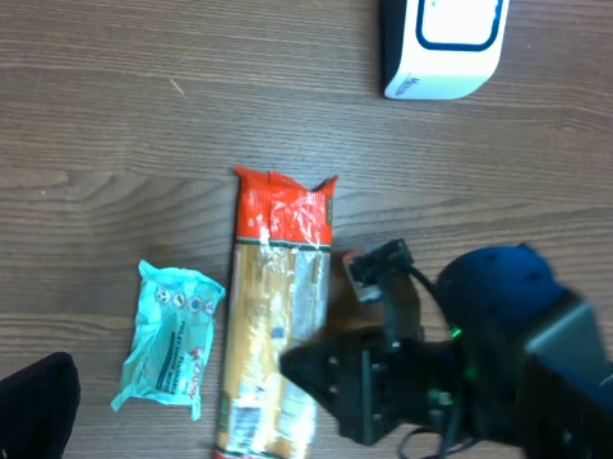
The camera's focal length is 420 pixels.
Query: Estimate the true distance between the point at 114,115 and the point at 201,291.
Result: 173 millimeters
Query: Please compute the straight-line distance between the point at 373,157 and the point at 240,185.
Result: 130 millimeters
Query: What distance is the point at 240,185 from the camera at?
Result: 373 millimeters
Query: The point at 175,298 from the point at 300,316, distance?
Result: 107 millimeters
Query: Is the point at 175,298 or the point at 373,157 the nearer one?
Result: the point at 175,298
